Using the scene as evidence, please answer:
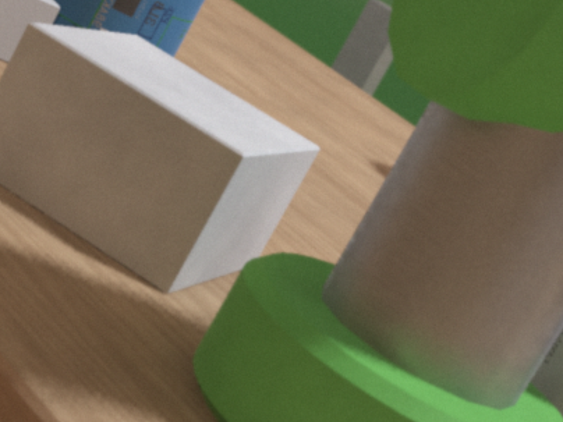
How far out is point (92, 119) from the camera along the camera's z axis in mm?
446

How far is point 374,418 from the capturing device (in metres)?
0.346

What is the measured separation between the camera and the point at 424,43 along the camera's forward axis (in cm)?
36.3

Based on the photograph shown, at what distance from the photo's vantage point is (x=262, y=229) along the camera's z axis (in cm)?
50.4

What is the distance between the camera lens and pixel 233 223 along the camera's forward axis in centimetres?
46.5

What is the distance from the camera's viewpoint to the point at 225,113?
0.477 metres

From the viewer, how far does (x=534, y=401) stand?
402 mm

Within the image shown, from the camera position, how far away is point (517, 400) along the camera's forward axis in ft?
1.268

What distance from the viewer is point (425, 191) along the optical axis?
364mm
